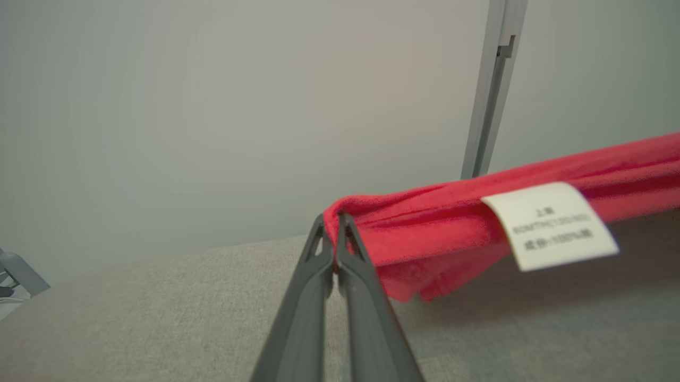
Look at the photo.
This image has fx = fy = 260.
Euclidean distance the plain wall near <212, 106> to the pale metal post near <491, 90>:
49 cm
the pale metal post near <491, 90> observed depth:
47 cm
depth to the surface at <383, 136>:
48 cm
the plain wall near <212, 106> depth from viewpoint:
42 cm
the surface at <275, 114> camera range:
44 cm
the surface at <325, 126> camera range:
46 cm
